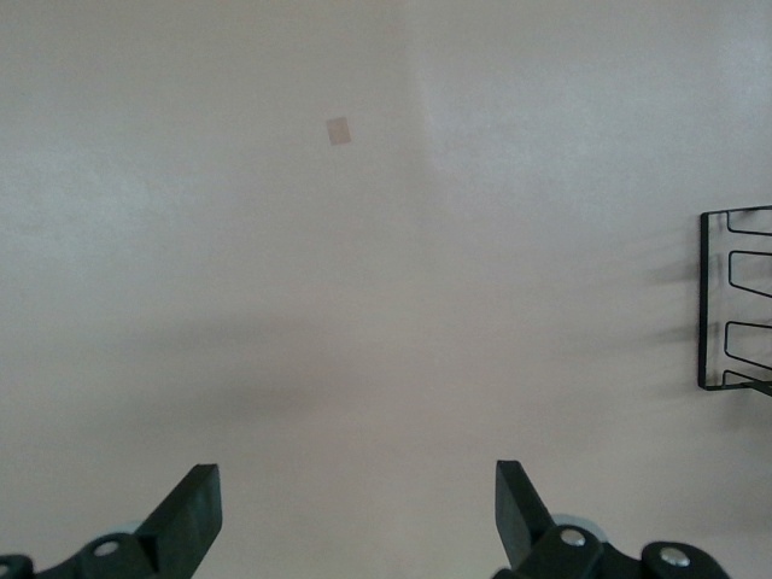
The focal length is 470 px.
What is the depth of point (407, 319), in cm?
58.2
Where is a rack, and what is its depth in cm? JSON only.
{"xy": [736, 244], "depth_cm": 56.9}
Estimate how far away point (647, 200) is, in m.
0.56
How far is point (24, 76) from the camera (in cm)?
53.4
